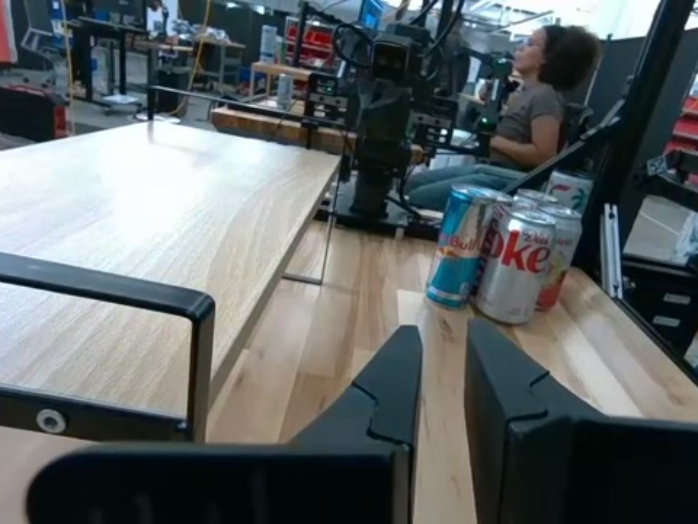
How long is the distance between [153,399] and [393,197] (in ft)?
2.32

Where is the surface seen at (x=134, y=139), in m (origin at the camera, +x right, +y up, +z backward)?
(-0.174, 0.100, -0.395)

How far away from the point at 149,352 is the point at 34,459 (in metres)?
0.20

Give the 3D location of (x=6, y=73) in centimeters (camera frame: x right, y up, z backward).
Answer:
(-331.3, 182.8, -477.5)

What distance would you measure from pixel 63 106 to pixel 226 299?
464.8cm

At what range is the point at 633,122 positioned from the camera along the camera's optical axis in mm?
658

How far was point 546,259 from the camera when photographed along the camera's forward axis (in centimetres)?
49.5

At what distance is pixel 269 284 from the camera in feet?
0.70

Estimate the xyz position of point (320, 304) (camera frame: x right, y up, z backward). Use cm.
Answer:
(-2.9, -4.5, -49.9)

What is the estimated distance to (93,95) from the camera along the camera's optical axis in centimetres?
497.1

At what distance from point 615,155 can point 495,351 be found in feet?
2.37

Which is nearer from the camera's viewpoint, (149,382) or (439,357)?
(149,382)

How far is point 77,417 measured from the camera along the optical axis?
0.12 m

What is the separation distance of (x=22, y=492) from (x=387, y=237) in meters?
0.55

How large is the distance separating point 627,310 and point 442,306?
281mm

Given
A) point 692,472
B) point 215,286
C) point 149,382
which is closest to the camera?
point 692,472

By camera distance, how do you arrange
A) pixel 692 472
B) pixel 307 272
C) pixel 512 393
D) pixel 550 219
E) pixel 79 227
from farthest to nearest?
pixel 307 272
pixel 550 219
pixel 79 227
pixel 512 393
pixel 692 472

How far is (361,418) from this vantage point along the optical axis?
0.209 ft

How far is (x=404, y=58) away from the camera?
1.793ft

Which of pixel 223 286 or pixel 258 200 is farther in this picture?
pixel 258 200

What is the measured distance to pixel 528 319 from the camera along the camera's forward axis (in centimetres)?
52.5

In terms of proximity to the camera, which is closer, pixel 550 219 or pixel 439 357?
pixel 439 357

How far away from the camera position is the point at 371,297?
535 millimetres
